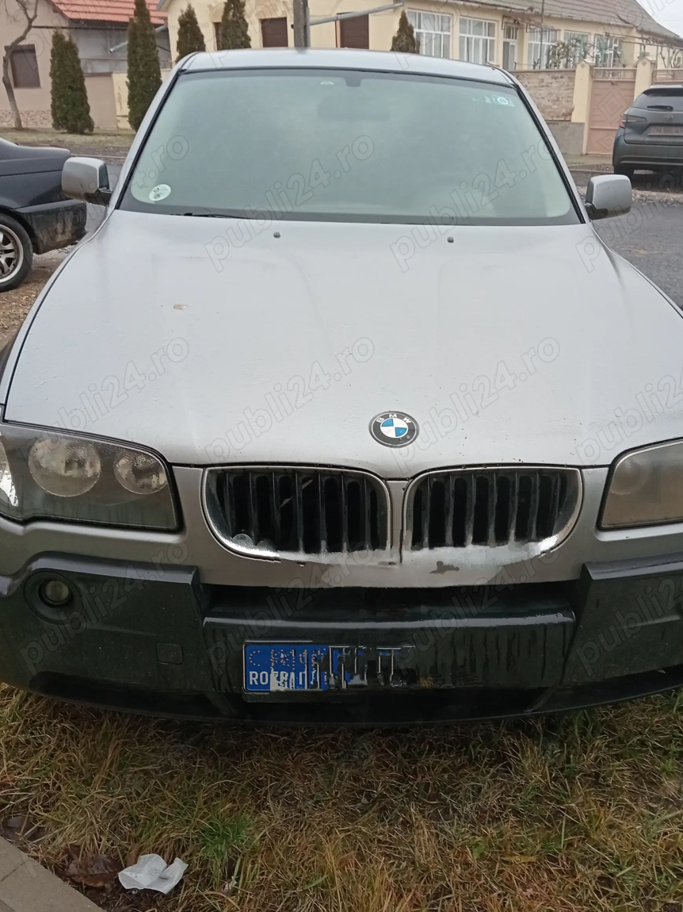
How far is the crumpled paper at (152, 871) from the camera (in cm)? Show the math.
Endpoints: (120, 871), (181, 878)
Physical size ≈ 12.4 cm
Size in the image = sqrt((181 - 120)^2 + (878 - 871)^2) = 61 px
Focal length ≈ 850 px
Depth = focal length * physical size / size in the image = 850 * 12.4 / 61 = 172.8 cm
